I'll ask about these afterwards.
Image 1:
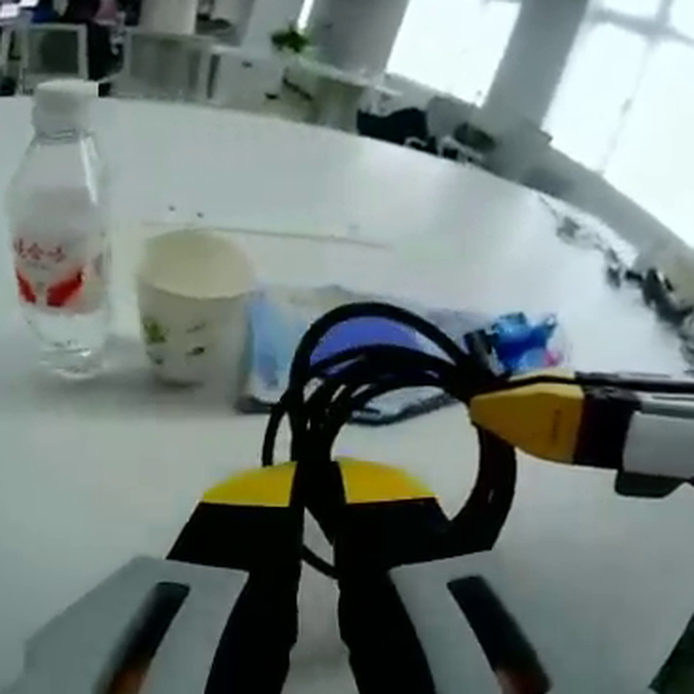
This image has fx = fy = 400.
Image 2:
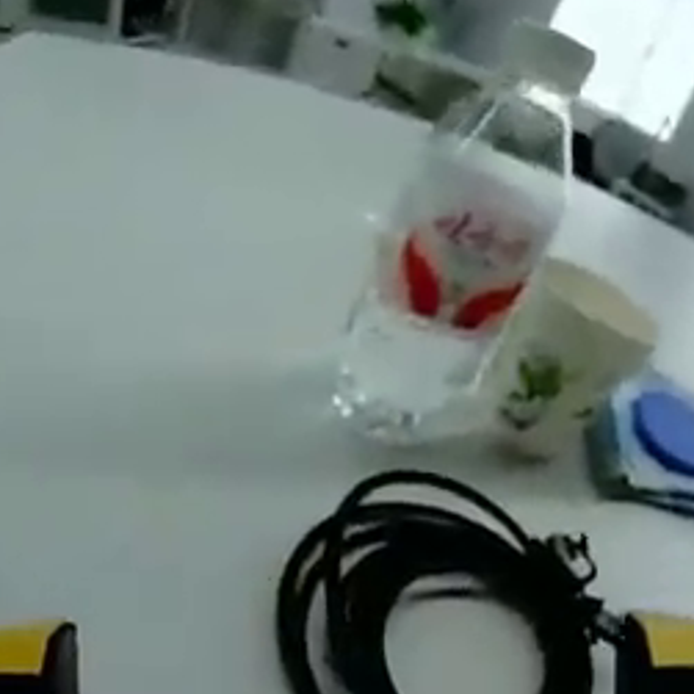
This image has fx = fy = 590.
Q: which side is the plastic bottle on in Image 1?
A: left
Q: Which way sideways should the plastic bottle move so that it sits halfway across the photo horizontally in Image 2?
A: left
